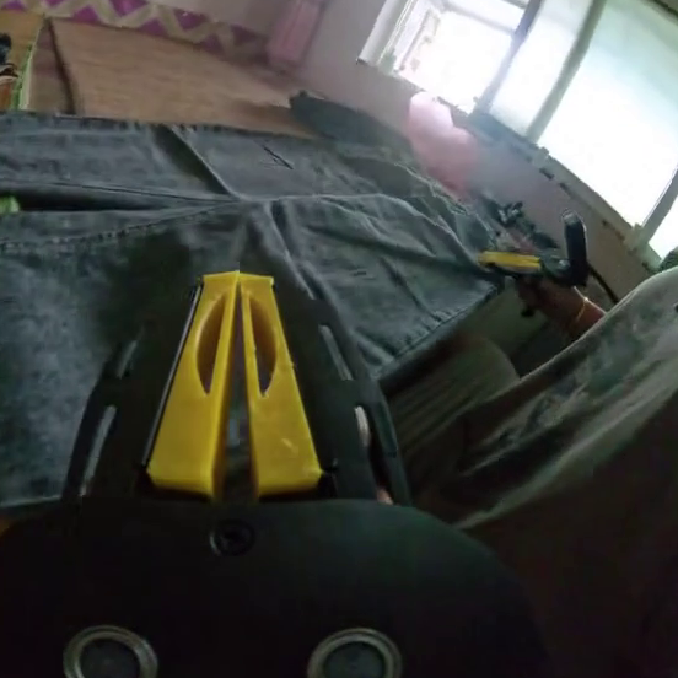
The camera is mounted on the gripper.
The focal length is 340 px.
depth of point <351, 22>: 156.1 centimetres.
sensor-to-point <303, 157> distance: 65.9 centimetres.
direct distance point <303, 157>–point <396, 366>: 50.6 centimetres.
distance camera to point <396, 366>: 37.7 centimetres.
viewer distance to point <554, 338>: 145.5 centimetres.
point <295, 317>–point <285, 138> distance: 71.3 centimetres.
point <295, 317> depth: 10.1 centimetres.
